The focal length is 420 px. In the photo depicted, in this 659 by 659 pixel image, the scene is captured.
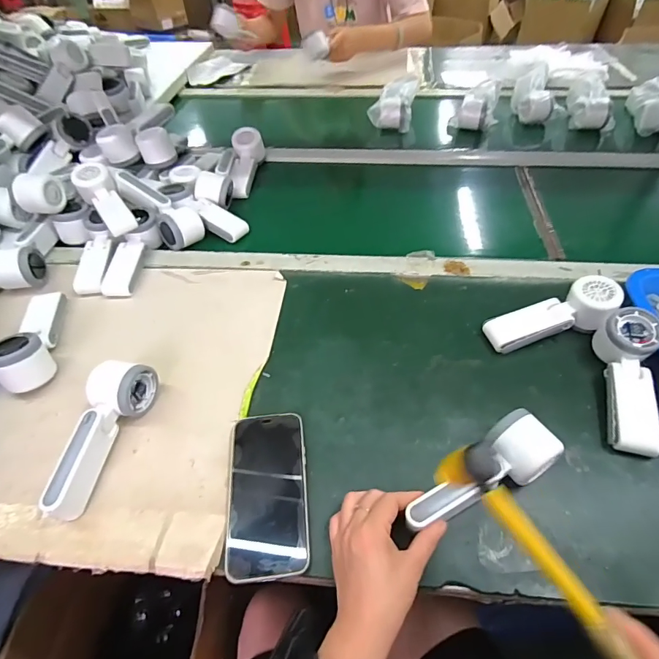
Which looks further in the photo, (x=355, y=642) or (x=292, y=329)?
(x=292, y=329)

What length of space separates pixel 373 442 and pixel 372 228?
4.473 ft

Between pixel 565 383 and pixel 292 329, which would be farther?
pixel 292 329

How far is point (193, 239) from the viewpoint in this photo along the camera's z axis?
686 mm

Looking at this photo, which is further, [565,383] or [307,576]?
[565,383]

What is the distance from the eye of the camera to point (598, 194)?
1.201 m

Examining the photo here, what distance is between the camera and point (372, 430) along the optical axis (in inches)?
18.31

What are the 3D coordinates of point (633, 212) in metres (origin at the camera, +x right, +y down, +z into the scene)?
(0.877, -0.337, 1.180)

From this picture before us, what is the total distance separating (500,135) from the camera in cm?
102.9

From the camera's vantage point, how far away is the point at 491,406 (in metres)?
0.475

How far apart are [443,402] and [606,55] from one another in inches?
48.22

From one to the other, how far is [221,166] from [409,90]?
0.492 metres

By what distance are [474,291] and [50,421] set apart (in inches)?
22.11

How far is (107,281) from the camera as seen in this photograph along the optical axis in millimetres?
627

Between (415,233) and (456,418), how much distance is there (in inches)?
53.26

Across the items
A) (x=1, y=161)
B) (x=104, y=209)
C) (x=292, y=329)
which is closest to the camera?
(x=292, y=329)

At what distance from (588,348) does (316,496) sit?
38.0 centimetres

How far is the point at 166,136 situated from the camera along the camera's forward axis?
30.44 inches

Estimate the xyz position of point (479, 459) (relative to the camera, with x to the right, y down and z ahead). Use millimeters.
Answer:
(99, 86, 270)

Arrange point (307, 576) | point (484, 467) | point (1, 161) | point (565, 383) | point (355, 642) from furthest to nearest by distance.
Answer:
point (1, 161), point (565, 383), point (307, 576), point (355, 642), point (484, 467)

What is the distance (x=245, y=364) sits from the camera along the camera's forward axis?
20.81 inches

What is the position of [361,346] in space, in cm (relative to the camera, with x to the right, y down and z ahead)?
(4.2, 2.3, 54.0)

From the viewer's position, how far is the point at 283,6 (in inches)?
54.38
